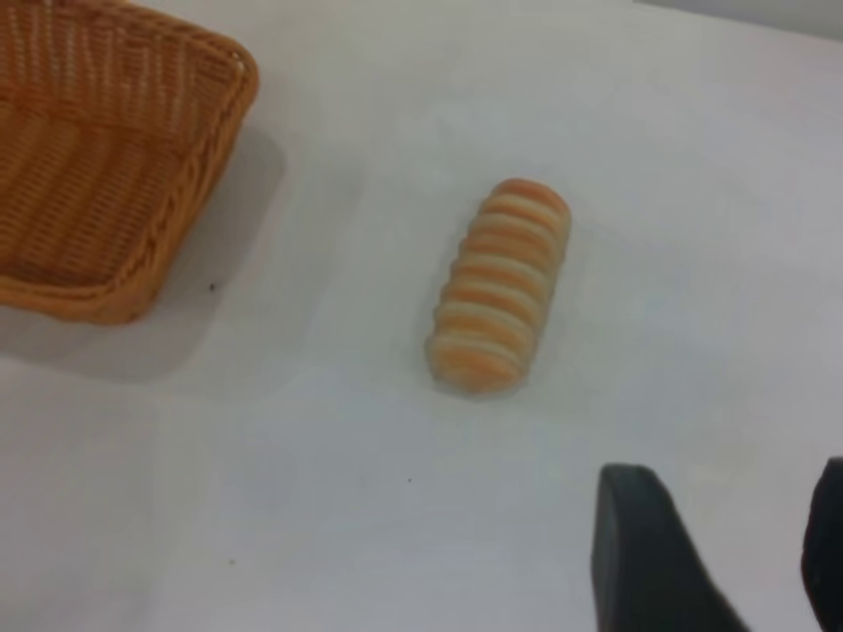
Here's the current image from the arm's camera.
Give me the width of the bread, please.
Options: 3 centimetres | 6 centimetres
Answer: 6 centimetres
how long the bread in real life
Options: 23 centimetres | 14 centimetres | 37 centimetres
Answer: 14 centimetres
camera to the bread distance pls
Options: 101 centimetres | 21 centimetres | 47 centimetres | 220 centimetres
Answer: 47 centimetres
